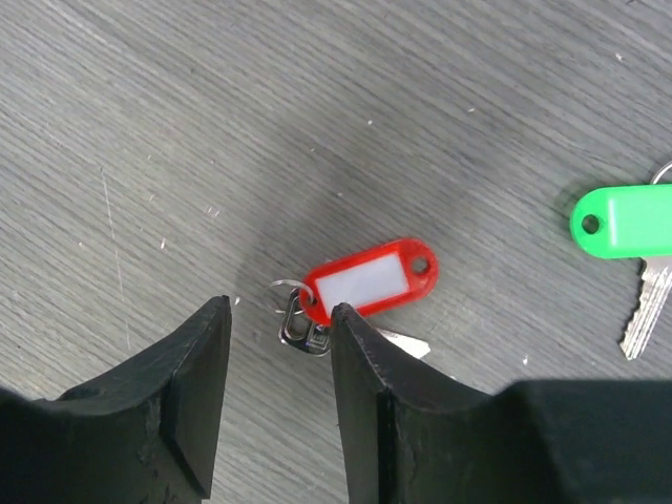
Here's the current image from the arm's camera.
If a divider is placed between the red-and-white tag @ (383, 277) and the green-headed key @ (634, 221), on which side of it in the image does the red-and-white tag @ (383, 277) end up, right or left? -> left
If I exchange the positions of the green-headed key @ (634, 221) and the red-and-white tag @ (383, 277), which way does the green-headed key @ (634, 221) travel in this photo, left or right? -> left
